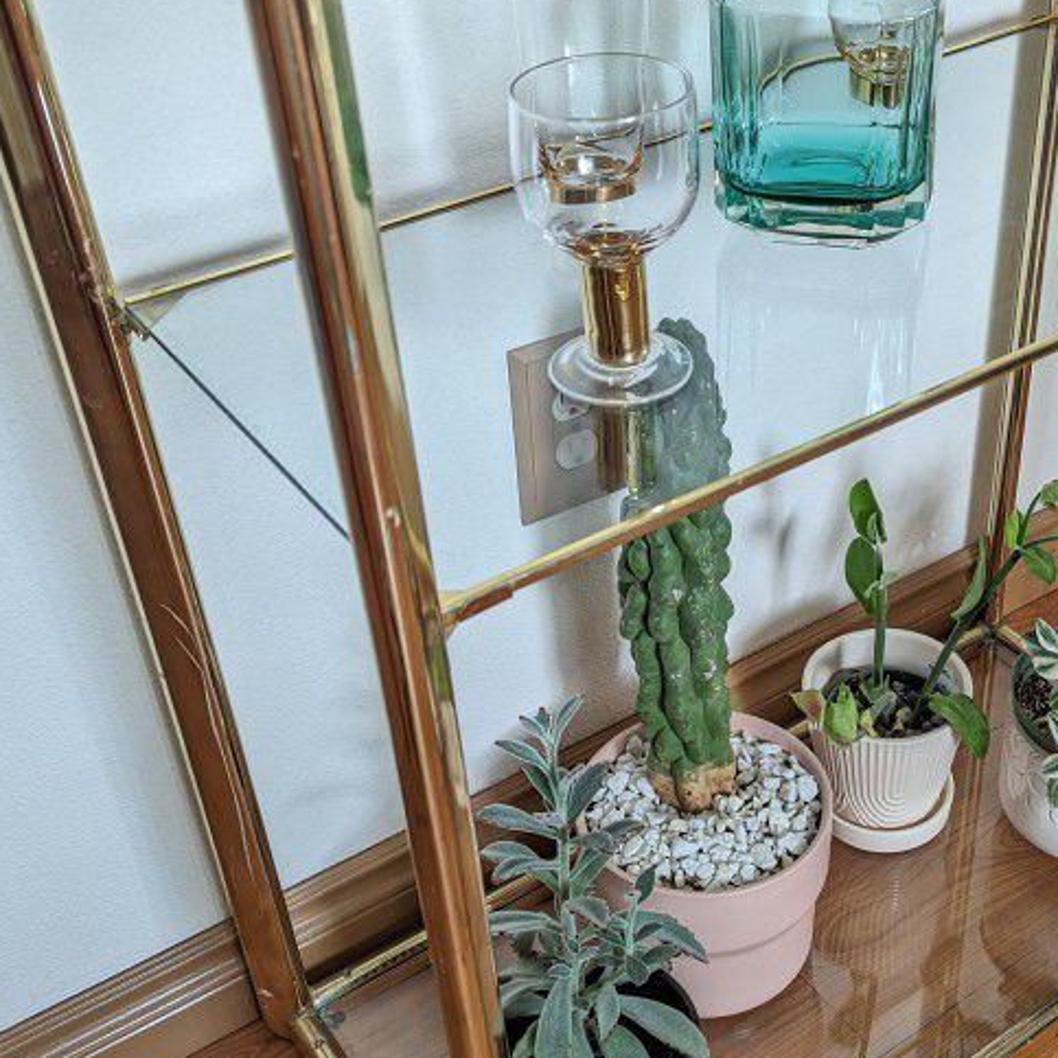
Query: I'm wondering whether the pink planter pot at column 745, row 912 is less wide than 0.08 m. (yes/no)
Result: No.
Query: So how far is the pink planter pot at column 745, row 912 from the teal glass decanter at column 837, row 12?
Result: 0.441 m.
